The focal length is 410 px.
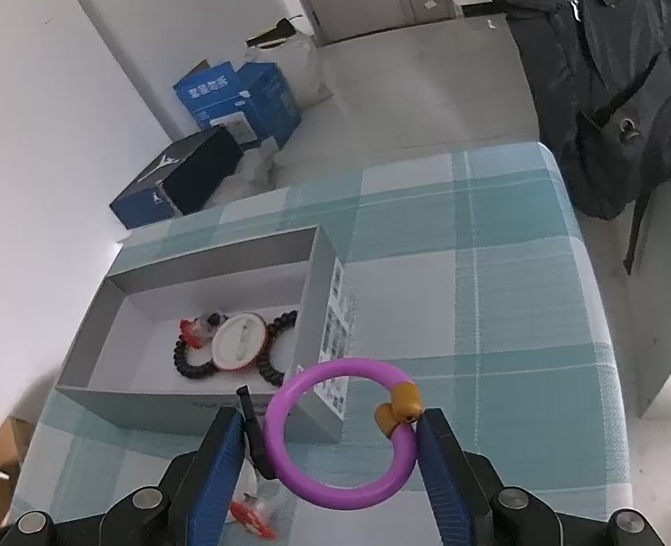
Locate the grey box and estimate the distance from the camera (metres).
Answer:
(161, 415), 0.209 metres

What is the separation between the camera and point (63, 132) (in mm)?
941

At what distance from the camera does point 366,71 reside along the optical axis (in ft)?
5.67

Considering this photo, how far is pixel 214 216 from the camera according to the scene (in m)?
0.39

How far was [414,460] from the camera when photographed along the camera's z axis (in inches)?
4.31

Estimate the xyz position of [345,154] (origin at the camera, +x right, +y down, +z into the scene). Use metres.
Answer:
(0.031, -0.376, 1.267)

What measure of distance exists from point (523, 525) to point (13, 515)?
0.40 metres

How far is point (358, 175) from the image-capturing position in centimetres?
34.6

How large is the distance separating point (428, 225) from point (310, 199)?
0.12m

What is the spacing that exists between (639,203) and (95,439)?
0.69 meters

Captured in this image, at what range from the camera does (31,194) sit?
2.820 feet

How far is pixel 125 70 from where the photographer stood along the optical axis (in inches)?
44.90

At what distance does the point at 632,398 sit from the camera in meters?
0.49

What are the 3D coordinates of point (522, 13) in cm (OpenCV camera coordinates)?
(18.1, -25.7, 31.4)

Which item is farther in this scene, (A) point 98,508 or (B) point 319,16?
(B) point 319,16

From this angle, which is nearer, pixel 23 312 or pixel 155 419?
pixel 155 419

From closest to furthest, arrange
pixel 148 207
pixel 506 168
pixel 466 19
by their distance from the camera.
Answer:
pixel 506 168, pixel 148 207, pixel 466 19

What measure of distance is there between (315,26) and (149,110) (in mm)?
1493

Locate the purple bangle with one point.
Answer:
[341,435]
